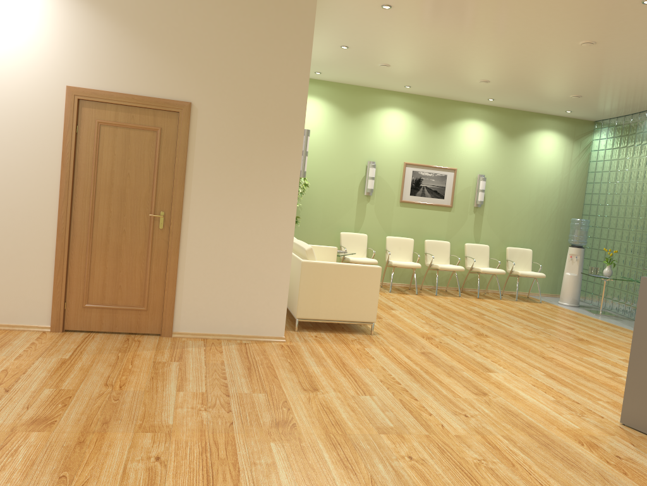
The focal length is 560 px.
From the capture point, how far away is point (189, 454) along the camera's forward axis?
2917 millimetres

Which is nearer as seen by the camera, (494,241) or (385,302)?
(385,302)

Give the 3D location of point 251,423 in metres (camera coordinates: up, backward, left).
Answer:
(-1.09, -3.40, 0.44)

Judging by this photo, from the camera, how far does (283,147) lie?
518cm

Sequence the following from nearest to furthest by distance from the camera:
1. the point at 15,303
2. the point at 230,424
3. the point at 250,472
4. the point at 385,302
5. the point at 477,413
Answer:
the point at 250,472
the point at 230,424
the point at 477,413
the point at 15,303
the point at 385,302

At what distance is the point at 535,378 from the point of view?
4985 millimetres

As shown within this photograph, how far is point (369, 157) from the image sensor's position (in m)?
9.60

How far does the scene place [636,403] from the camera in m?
3.95

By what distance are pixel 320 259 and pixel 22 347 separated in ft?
13.7

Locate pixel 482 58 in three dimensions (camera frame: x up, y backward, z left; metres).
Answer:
(2.32, -7.05, -2.00)

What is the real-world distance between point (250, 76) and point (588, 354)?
4609 millimetres

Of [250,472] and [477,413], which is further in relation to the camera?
[477,413]

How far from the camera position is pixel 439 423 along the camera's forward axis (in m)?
3.71

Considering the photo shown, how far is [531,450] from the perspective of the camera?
11.2 feet

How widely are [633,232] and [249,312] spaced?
6963 mm

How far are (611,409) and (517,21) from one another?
3.73m

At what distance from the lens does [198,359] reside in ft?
14.9

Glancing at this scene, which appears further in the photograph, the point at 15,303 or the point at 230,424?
the point at 15,303

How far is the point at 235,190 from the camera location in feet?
16.8

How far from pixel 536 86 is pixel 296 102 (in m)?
4.65

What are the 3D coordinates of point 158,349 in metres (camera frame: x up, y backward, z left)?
(-0.89, -4.70, 1.39)

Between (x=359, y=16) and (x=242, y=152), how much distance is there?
2.10 meters

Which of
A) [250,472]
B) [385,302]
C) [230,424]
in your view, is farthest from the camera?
[385,302]
